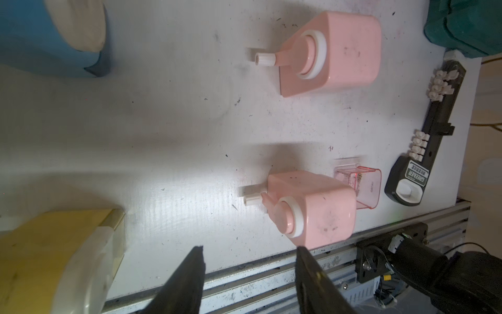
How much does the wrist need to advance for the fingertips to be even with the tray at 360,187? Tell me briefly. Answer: The tray at 360,187 is 6.1 inches ahead.
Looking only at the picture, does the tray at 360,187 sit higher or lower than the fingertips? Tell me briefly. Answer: The tray at 360,187 is higher in the picture.
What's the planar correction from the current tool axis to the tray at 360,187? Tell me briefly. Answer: You'd move 6.6 inches right and 2.8 inches down.
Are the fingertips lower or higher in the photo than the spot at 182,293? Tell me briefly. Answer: The fingertips are higher in the photo.
